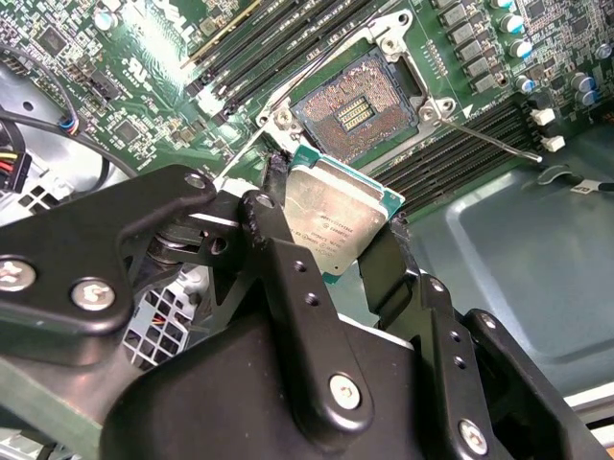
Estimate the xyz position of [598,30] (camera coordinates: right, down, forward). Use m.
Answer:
(0.155, -0.105, 0.200)

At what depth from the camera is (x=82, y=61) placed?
0.688ft

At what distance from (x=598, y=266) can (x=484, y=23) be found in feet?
0.443

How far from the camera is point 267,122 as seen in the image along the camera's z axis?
0.742ft

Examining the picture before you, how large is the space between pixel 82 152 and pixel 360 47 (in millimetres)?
194

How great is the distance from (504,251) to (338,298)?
110 mm

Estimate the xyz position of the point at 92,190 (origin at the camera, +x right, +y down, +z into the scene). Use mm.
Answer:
(-146, -26, 258)

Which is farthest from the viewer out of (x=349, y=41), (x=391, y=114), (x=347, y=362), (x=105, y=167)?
(x=105, y=167)

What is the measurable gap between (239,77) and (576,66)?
0.188m

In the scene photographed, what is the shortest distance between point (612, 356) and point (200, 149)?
0.233m

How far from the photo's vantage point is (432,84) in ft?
0.709

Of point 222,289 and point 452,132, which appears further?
point 452,132

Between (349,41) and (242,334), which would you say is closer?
(242,334)

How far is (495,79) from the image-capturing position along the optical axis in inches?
8.40

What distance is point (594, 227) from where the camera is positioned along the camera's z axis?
7.50 inches

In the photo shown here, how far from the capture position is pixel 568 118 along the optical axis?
0.745 feet

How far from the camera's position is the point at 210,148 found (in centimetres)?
24.0

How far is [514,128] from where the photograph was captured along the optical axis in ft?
0.750

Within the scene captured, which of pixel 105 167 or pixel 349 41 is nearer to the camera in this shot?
pixel 349 41

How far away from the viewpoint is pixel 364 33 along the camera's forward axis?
0.200 metres

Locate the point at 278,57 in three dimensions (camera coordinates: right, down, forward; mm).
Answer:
(-15, -94, 207)

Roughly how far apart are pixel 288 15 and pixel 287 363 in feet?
0.606

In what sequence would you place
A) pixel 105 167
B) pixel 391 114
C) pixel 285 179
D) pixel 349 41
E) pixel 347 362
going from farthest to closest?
1. pixel 105 167
2. pixel 391 114
3. pixel 349 41
4. pixel 285 179
5. pixel 347 362
